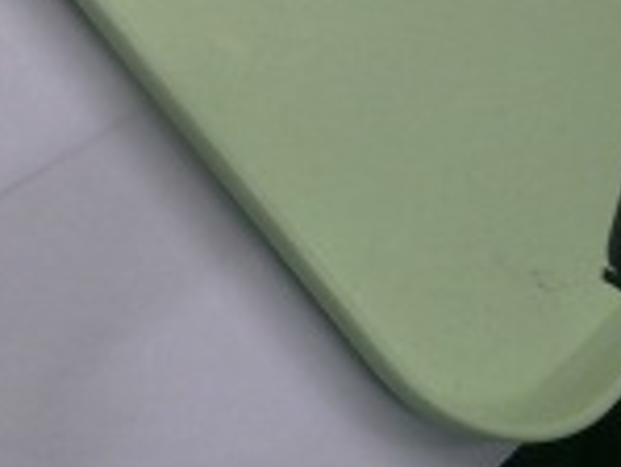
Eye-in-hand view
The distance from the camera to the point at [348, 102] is 221 millimetres.
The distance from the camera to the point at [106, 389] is 175 millimetres.
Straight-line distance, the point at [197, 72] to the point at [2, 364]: 81 millimetres.
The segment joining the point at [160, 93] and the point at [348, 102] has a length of 48 millimetres.
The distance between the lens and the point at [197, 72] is 208 millimetres.
